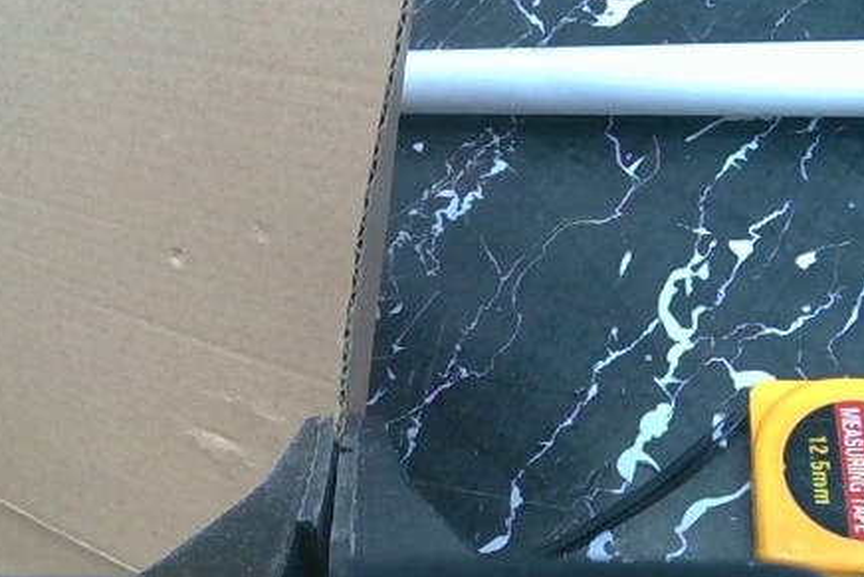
Query: To line up with the upright lid, should the gripper sidestep left or right?
Result: Left.
Query: Toward which side of the frame must the upright lid be moved to get to the yellow tape measure? Say left or right.
Result: Right.
Query: If the robot picked up the yellow tape measure, which way would it have to carry it in the image to reach the upright lid, down or up?
Result: Up.
